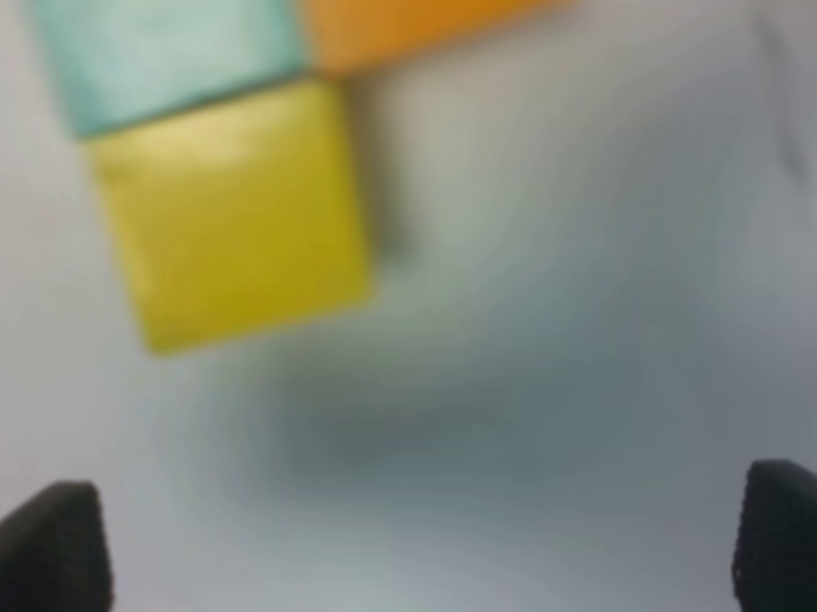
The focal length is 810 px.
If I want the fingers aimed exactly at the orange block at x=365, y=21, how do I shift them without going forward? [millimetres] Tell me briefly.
7 millimetres to the left and 66 millimetres up.

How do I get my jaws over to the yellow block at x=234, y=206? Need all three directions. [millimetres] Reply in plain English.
28 millimetres to the left, 39 millimetres up and 29 millimetres forward in the hand's frame.

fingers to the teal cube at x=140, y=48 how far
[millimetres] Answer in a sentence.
The teal cube at x=140, y=48 is 81 millimetres away.

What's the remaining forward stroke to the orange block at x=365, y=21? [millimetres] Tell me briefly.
36 millimetres more.

